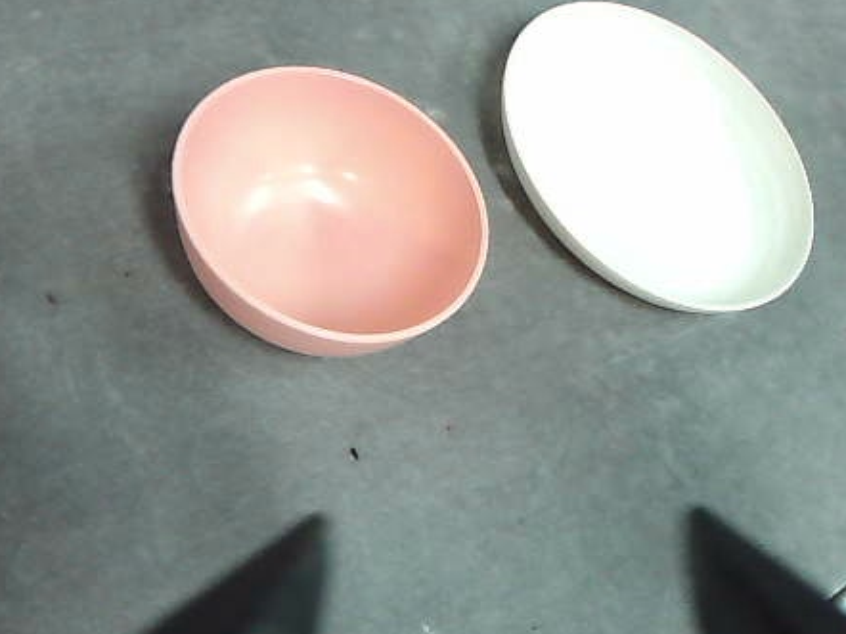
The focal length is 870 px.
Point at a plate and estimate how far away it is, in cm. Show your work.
Location: (657, 150)
Edges: (524, 29), (785, 291)
Span in pixels = sqrt((785 - 524)^2 + (291 - 29)^2) = 370 px
Real span ≈ 20.0 cm
Distance = focal length * real span / span in pixels = 870 * 20.0 / 370 = 47.0 cm
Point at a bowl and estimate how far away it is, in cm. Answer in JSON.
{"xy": [330, 209], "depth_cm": 37.9}
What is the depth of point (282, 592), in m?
0.101
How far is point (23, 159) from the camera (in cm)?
33.7
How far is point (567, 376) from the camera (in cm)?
40.9
